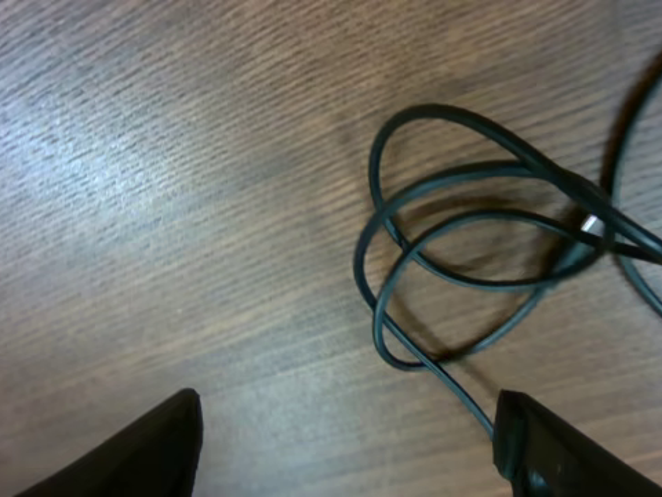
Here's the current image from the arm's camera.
Camera distance of the point at [357, 305], in centimetres?
Answer: 16.1 cm
What depth does the camera see the point at [443, 276] at, in centimetres?
Answer: 14.9 cm
Of the point at [214, 472] and the point at [648, 198], which sits deeper in the scene?
Answer: the point at [214, 472]
How far does the camera sit from the point at [509, 253], in centimetres?
Answer: 14.6 cm
Can you tell if the point at [508, 318] is more than 38 cm away from the camera? Return a boolean.
Answer: false
